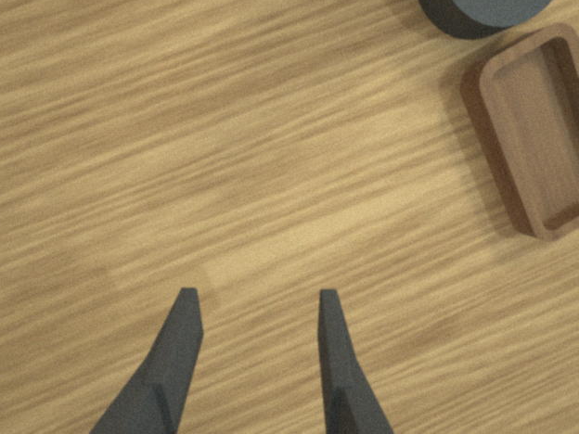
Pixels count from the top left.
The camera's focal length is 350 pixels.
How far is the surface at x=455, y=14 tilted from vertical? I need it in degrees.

0°

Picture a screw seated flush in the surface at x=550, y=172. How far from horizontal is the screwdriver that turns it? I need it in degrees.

90°

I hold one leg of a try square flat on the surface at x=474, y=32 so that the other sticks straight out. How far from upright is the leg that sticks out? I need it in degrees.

90°

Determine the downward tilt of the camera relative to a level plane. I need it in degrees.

75°

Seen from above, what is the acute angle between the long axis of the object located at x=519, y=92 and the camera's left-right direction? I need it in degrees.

61°

